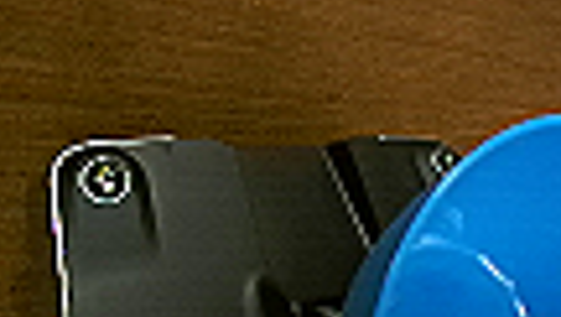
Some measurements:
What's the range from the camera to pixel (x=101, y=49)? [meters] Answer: Approximately 0.87 meters.
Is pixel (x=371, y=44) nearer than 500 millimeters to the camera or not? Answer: No.
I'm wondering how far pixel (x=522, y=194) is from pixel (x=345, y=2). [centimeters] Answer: Approximately 101 centimeters.
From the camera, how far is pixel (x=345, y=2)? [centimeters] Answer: Approximately 111 centimeters.
